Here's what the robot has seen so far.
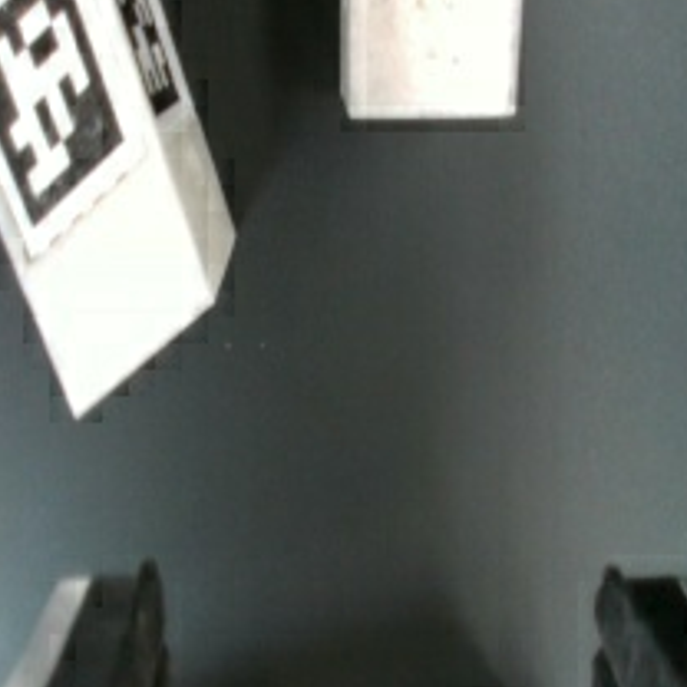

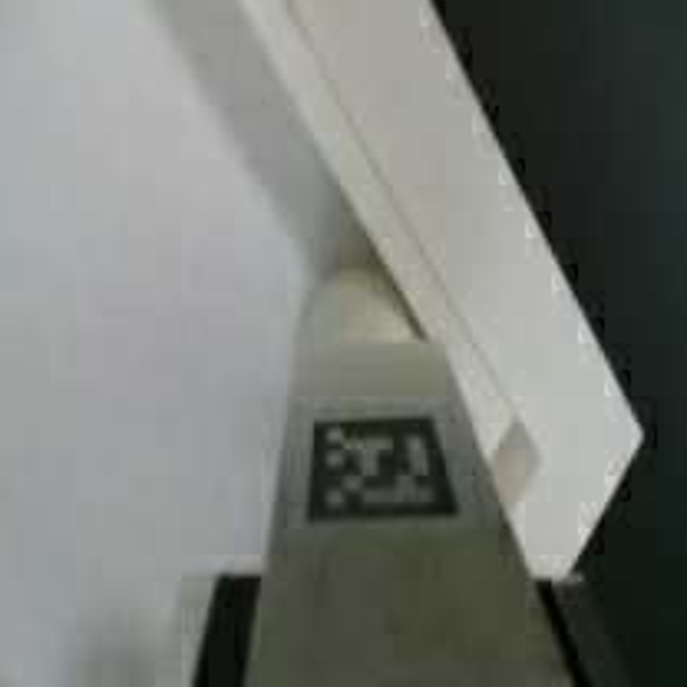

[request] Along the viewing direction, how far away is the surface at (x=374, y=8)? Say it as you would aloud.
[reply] Eleven centimetres.
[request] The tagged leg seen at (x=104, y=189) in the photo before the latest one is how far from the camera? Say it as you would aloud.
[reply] Nine centimetres.
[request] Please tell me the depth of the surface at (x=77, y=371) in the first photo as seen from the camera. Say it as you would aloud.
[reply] Ten centimetres.
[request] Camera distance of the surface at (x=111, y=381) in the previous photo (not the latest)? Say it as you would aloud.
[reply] Ten centimetres.
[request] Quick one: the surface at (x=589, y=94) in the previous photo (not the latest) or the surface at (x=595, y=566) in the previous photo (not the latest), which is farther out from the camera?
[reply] The surface at (x=595, y=566) in the previous photo (not the latest).
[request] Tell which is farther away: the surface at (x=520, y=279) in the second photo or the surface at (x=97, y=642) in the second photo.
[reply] The surface at (x=97, y=642) in the second photo.
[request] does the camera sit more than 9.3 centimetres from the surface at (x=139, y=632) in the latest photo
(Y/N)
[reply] Y.
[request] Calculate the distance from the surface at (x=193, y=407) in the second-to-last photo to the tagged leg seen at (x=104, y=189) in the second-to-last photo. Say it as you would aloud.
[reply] Five centimetres.
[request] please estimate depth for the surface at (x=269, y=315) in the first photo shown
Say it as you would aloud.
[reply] Thirteen centimetres.
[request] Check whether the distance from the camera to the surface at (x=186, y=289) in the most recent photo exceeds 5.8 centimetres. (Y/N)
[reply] Y.
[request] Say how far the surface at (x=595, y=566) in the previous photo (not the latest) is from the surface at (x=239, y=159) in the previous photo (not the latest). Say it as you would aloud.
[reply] Twelve centimetres.
